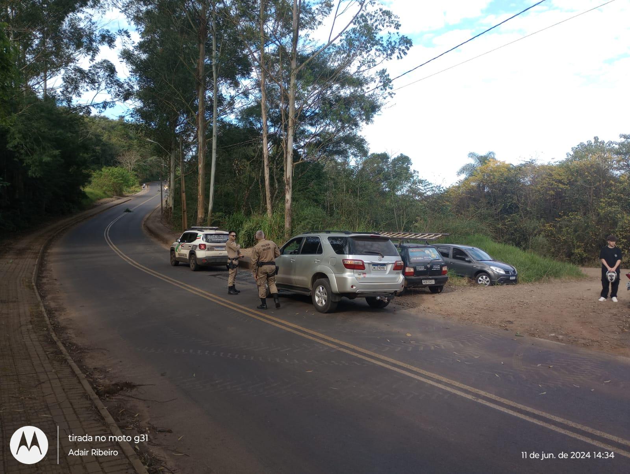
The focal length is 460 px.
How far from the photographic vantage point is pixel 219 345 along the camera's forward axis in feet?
24.2

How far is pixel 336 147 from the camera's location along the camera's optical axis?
124 ft

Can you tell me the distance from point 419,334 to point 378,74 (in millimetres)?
15873

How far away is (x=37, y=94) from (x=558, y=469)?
113ft

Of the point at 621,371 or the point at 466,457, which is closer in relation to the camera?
the point at 466,457

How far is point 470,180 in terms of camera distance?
1399 inches

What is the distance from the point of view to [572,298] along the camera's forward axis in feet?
38.2

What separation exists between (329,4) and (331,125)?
7.81m

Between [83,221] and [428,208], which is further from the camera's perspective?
[83,221]

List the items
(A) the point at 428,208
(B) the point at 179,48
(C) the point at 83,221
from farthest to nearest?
1. (C) the point at 83,221
2. (B) the point at 179,48
3. (A) the point at 428,208

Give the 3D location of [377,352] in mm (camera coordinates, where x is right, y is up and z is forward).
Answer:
(959, -1771, 7023)

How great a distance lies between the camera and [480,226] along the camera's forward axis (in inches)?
1040

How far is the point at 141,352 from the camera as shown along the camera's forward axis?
23.3ft

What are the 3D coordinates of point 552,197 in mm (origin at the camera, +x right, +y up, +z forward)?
(15871, 2621, 30562)

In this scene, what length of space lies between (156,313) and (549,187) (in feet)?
93.5

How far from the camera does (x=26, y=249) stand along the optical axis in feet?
81.3

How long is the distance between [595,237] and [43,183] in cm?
4242

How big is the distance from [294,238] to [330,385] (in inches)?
247

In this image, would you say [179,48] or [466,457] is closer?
[466,457]

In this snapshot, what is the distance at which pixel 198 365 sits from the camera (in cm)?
638

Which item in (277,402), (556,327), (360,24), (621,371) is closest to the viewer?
(277,402)

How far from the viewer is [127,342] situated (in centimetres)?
770

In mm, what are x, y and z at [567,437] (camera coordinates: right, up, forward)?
(2353, -1868, 4262)
